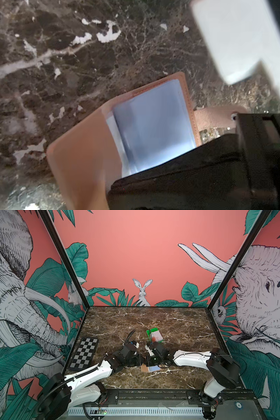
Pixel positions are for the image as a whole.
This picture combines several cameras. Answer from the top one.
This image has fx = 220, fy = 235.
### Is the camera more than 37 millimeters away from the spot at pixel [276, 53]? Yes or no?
yes

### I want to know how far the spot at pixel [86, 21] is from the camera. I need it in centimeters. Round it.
That's 17 centimeters.

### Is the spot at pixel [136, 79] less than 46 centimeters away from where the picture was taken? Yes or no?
yes

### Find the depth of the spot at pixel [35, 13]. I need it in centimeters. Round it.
About 15 centimeters.

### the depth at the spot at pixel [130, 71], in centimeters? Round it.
Its depth is about 18 centimeters.

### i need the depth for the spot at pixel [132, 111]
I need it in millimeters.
The camera is 185 millimeters from the spot at pixel [132, 111].

